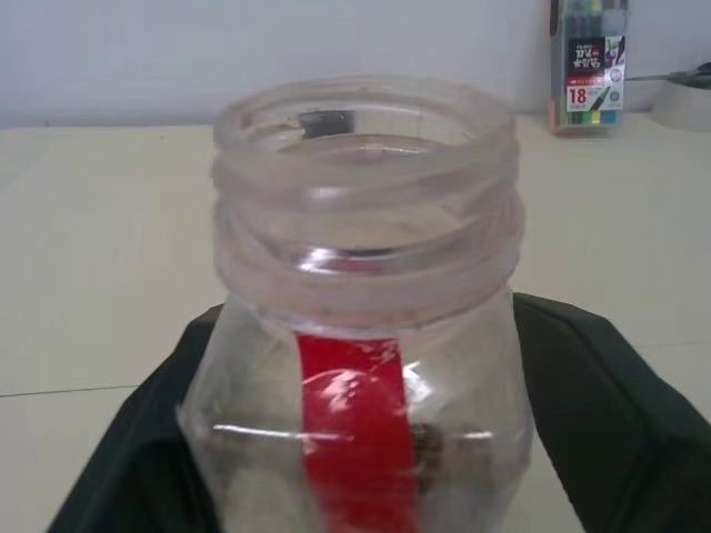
- distant one of point column 601, row 92, point column 119, row 422: Point column 601, row 92.
- camera depth of point column 623, row 392: 2.4 inches.
- distance to point column 596, row 58 minus distance to point column 627, row 345: 16.6 inches.
